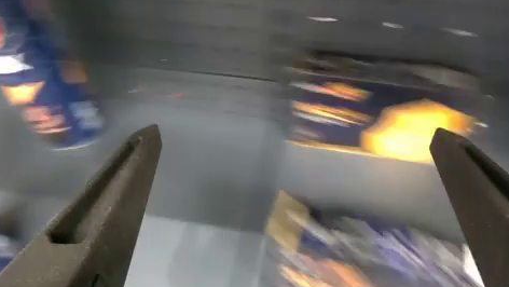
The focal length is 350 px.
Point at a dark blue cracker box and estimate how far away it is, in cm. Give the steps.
Location: (372, 105)
Opposite edges: (291, 100), (477, 118)
Apparent size = sqrt((477 - 291)**2 + (118 - 100)**2) = 187 px
Real size ~ 22.2 cm
Depth = focal length * real size / apparent size = 350 * 22.2 / 187 = 41.6 cm
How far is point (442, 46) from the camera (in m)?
0.356
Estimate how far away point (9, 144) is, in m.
0.447
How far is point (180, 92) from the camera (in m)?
0.445
